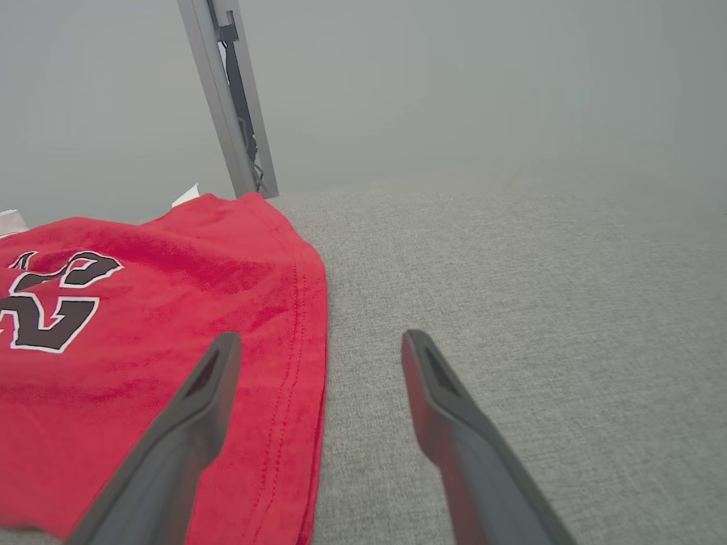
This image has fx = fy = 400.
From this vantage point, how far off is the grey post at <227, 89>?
57.2 centimeters

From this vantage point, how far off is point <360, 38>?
56.5 centimeters

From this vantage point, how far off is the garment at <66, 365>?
17.1 centimeters

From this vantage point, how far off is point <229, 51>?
55.0 centimeters

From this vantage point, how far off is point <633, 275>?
23.0 centimeters

